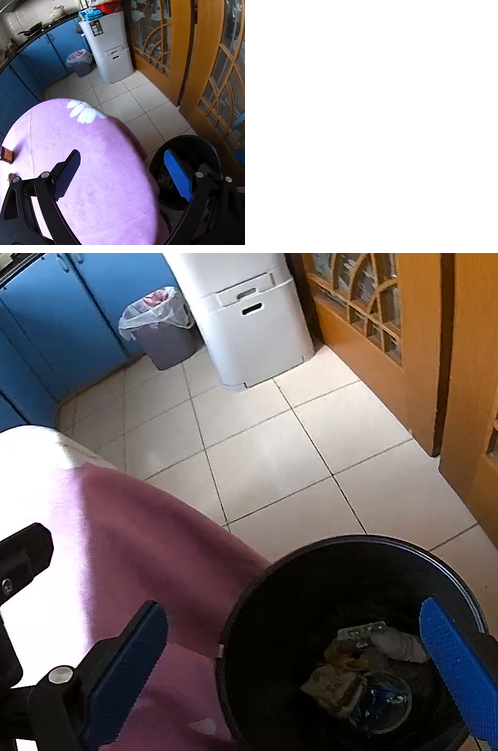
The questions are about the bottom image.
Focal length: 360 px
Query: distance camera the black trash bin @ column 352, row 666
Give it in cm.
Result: 39.7 cm
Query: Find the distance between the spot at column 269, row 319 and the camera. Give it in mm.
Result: 1010 mm
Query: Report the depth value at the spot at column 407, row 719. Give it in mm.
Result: 336 mm
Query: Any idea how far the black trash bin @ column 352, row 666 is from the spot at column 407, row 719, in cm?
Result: 10.1 cm
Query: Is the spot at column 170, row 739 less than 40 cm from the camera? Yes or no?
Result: yes
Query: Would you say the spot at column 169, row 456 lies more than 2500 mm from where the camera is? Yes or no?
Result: no
